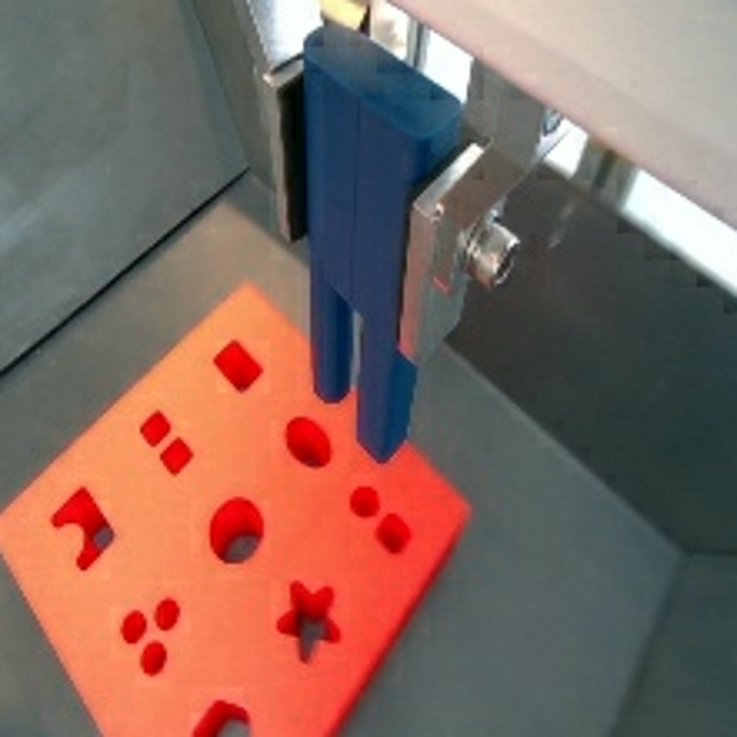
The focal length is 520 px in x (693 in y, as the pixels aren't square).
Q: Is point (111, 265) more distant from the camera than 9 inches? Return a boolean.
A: true
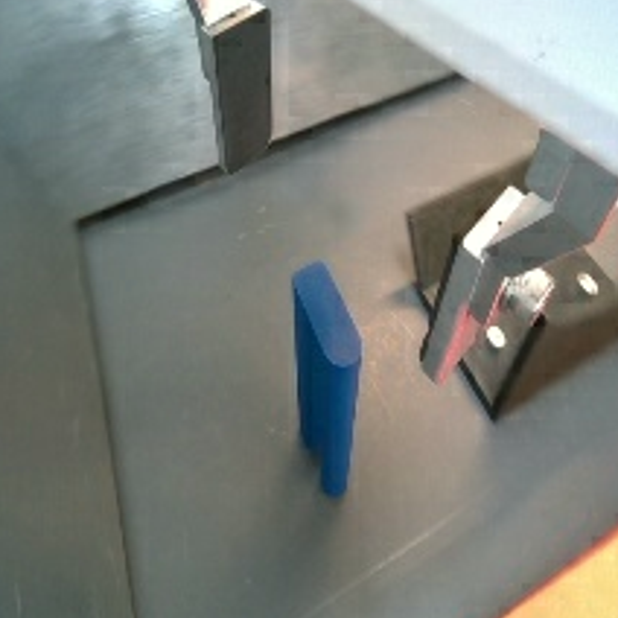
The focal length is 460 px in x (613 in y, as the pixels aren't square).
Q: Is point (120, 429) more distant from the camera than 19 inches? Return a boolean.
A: false
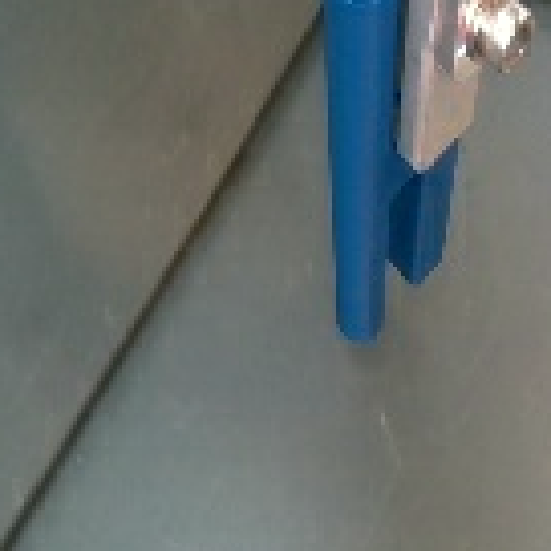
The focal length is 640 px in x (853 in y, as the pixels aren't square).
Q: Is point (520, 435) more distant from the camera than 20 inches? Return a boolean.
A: false
